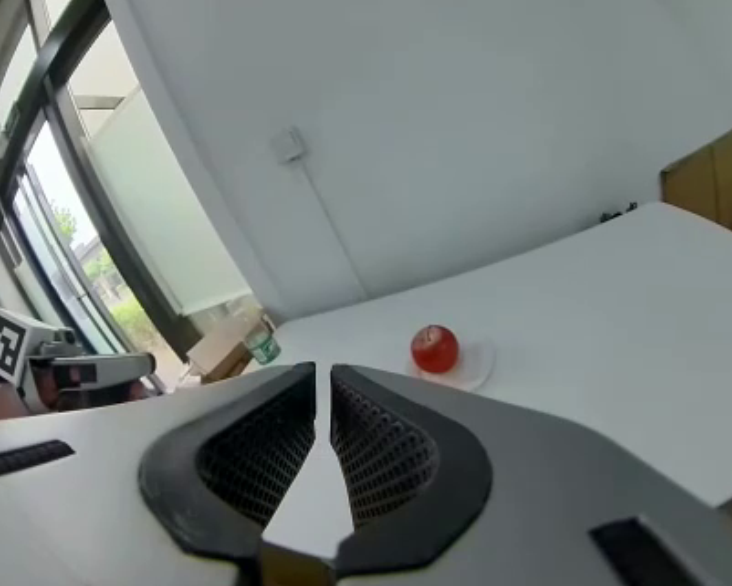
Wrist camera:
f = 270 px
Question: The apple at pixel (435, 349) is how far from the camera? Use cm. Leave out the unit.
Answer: 45.4

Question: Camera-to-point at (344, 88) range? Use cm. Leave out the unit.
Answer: 57.5

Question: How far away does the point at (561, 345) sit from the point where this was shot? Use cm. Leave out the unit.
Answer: 40.4

